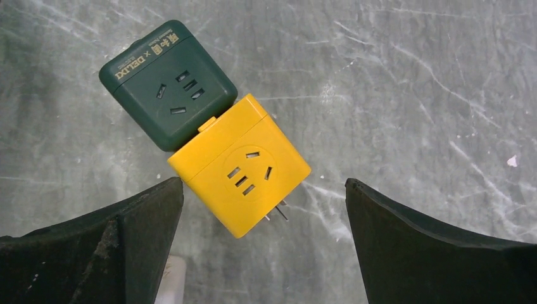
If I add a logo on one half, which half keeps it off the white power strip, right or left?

right

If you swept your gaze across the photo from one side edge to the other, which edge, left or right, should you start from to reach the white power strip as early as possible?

left

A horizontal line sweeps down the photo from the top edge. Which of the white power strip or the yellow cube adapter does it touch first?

the yellow cube adapter

